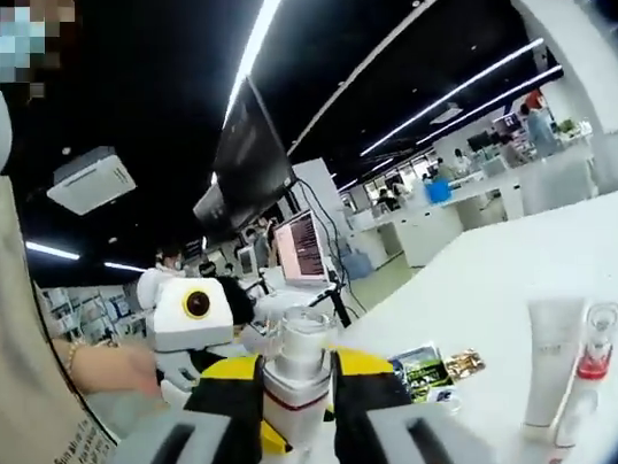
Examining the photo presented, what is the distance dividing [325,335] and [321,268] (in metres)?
0.622

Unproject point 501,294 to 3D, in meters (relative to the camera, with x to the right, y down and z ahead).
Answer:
(0.450, 0.136, 0.415)

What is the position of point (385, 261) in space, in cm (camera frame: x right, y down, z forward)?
(126.3, 47.2, 383.5)

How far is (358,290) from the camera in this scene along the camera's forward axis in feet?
10.521

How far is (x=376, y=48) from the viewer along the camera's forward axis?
2.141m

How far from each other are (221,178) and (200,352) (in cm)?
91.9

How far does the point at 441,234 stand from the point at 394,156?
137.31 inches

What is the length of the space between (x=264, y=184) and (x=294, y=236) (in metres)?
0.242

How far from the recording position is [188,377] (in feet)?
0.421

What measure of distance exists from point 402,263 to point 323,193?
218.6cm

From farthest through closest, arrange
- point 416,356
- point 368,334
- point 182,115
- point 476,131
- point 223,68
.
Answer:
point 476,131
point 182,115
point 223,68
point 368,334
point 416,356

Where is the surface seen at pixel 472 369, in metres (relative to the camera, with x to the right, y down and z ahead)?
(0.269, 0.215, 0.276)

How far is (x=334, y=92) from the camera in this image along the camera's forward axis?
9.553ft

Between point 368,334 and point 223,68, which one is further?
point 223,68

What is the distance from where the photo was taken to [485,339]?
0.322m

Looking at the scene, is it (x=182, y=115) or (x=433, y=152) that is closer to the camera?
(x=182, y=115)

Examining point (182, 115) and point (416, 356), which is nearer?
point (416, 356)

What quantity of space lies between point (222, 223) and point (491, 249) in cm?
145.8

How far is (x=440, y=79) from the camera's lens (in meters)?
3.130

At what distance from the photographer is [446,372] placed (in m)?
0.304

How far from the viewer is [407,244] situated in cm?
295.2

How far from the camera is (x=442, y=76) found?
3016 millimetres

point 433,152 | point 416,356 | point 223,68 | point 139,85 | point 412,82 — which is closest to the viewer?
point 416,356
